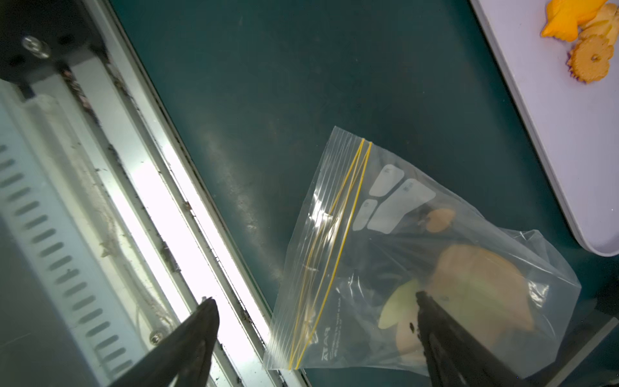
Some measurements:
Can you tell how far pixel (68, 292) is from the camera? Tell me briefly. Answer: 6.7 in, roughly.
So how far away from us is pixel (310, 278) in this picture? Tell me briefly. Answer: Roughly 7.6 in.
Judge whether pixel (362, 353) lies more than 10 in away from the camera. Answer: No.
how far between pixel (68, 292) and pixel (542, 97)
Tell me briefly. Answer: Estimated: 18.1 in.
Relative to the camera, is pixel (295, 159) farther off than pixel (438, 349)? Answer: Yes.
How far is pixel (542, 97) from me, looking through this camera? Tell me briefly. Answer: Somewhere near 8.7 in.
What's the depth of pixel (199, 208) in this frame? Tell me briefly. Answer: About 7.2 in from the camera.
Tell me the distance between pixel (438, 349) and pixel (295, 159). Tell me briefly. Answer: About 6.0 in apart.
